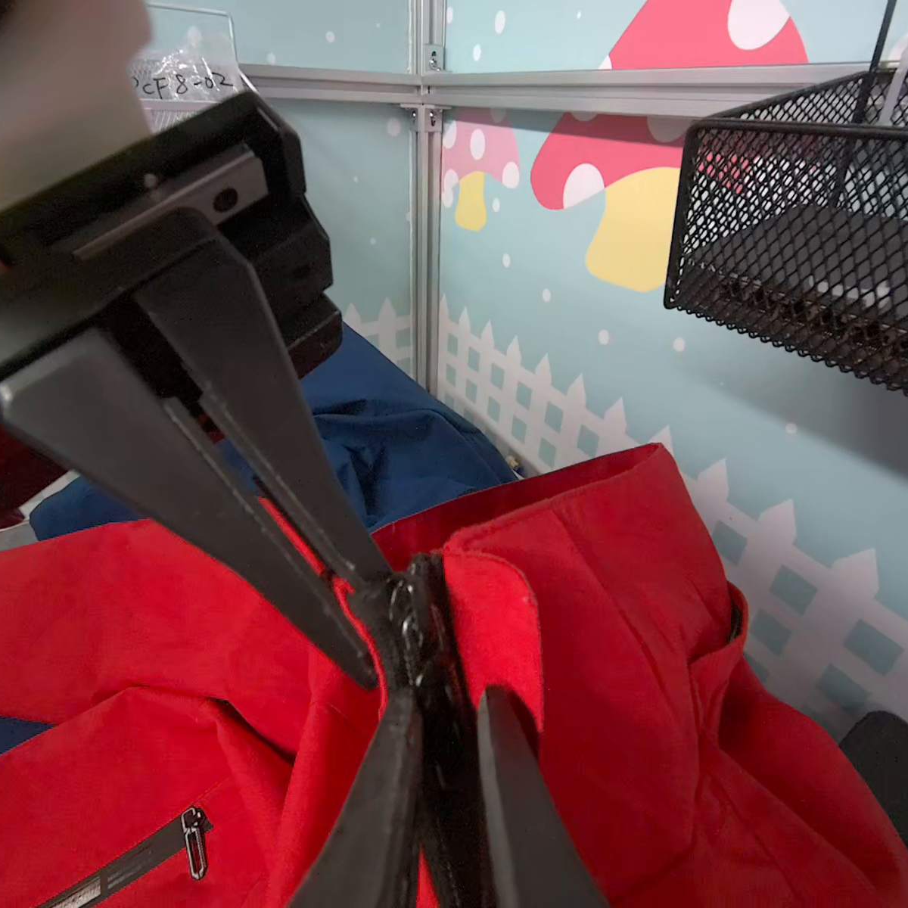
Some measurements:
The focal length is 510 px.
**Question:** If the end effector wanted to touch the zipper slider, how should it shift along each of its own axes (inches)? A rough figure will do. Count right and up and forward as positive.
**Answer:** -6, -9, 4

